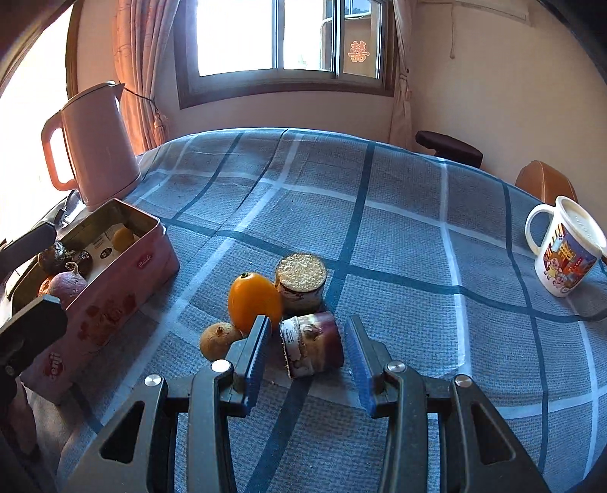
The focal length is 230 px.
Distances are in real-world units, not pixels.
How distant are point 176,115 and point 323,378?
1.190 metres

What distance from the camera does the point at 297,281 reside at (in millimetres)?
145

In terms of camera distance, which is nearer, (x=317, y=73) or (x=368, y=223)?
(x=368, y=223)

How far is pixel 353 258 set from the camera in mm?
199

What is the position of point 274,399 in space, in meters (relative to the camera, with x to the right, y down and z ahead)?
(-0.018, 0.079, 0.115)

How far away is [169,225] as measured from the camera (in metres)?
0.238

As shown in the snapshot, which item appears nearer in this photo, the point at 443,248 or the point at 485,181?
the point at 443,248

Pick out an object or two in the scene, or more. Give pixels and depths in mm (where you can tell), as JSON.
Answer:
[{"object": "small tan fruit", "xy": [218, 339], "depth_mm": 121}, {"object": "blue checked cloth", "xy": [379, 235], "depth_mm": 221}, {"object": "pink kettle", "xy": [95, 144]}, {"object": "upright cup", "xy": [301, 283], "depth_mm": 144}, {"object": "orange fruit", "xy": [254, 301], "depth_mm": 129}, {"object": "white printed mug", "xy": [565, 251]}]

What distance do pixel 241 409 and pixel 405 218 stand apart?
0.241 meters

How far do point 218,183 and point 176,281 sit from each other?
170 millimetres

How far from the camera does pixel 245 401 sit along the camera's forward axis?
6.6 centimetres

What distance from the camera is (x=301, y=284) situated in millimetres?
144

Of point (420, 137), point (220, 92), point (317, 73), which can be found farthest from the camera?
point (420, 137)

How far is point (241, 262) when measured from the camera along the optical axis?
191 millimetres

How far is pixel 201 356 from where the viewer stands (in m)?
0.131

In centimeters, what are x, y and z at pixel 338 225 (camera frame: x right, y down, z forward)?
(3.3, -3.7, 23.3)

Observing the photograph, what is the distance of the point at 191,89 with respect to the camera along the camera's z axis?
30.76 inches

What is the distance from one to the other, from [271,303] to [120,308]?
0.126 m
